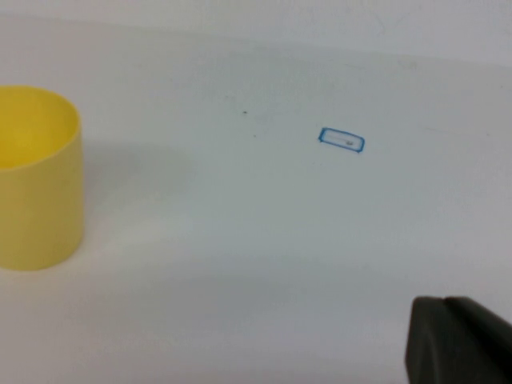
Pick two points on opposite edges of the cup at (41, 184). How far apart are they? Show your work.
Actual size ~ 10.4 cm
Edges: (41, 268), (42, 89)
Apparent size = sqrt((42 - 41)**2 + (268 - 89)**2) = 179 px
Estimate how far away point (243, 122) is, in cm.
42.5
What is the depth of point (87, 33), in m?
0.510
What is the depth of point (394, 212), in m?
0.362
